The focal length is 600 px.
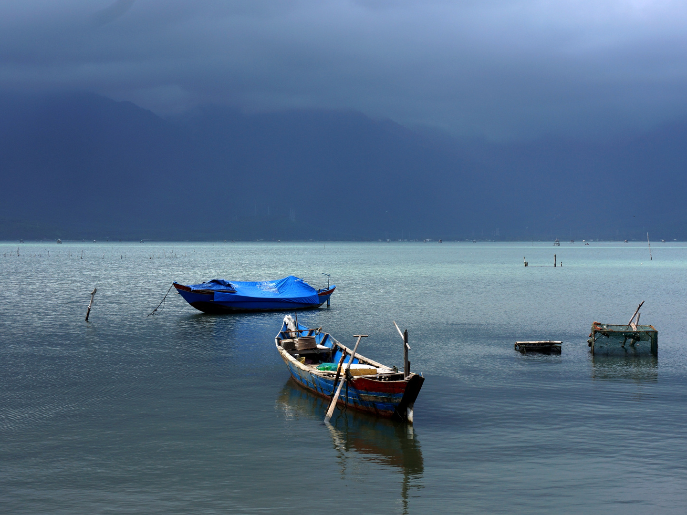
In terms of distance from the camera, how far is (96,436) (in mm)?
20064

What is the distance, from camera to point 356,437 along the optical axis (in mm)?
20056

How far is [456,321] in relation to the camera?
4852 centimetres

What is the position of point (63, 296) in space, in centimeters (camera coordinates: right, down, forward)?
(-3193, 451, 6931)

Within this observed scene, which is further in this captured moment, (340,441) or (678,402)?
(678,402)

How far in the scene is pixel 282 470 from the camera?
56.7 feet

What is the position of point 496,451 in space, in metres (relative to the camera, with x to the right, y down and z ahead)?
(4.68, 5.95, 18.35)

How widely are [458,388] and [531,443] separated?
7275mm

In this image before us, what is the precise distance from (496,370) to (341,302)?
3683 centimetres

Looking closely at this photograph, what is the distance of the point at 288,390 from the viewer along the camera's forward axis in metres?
26.4

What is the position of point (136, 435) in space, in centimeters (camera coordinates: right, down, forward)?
(-690, 594, 2021)

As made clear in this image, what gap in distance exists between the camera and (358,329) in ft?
147

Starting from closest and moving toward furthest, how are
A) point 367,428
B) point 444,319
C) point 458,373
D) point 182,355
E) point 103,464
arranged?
point 103,464 < point 367,428 < point 458,373 < point 182,355 < point 444,319

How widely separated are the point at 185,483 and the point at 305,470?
332cm

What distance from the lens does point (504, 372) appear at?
29.4m

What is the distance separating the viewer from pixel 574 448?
18.6m

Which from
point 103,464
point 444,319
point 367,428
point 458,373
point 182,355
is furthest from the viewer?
point 444,319

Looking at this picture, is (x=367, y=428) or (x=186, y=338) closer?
(x=367, y=428)

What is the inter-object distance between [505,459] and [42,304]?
55324mm

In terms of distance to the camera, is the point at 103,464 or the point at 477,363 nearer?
the point at 103,464

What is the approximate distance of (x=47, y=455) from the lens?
18.3 m

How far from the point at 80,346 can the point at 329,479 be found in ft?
84.9

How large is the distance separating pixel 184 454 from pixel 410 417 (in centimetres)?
746
